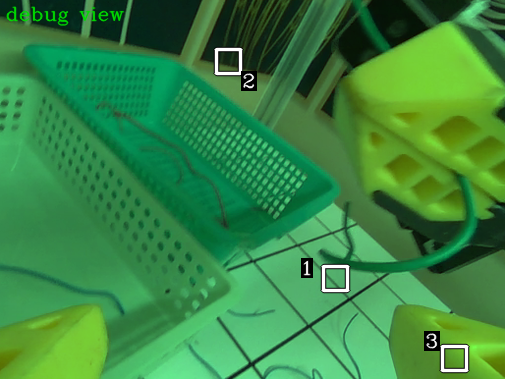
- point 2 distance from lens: 70.9 cm
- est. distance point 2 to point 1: 42.7 cm
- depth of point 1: 53.7 cm
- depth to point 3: 6.9 cm
